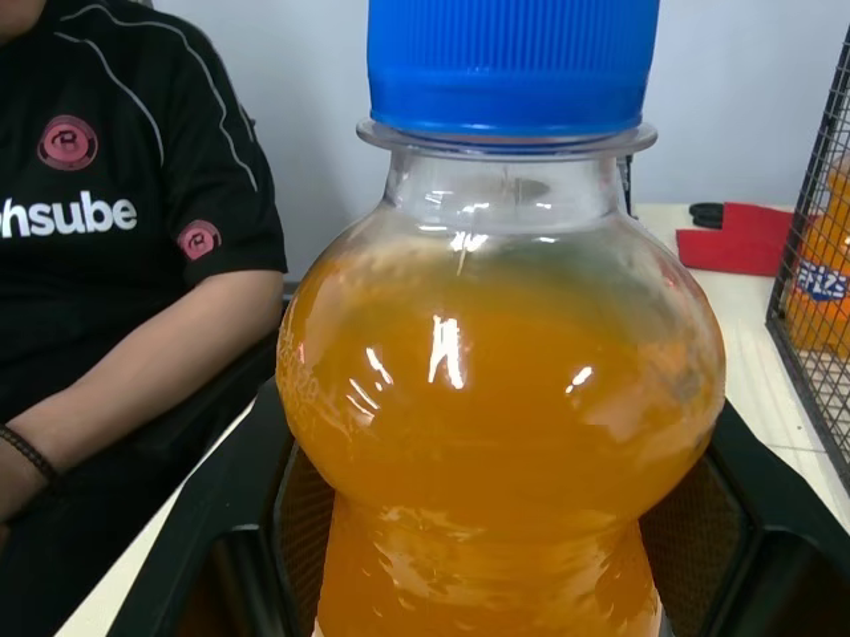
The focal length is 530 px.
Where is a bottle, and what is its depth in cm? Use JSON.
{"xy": [473, 496], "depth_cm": 6.0}
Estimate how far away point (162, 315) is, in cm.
50.8
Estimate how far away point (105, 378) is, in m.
0.454
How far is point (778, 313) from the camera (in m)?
0.377
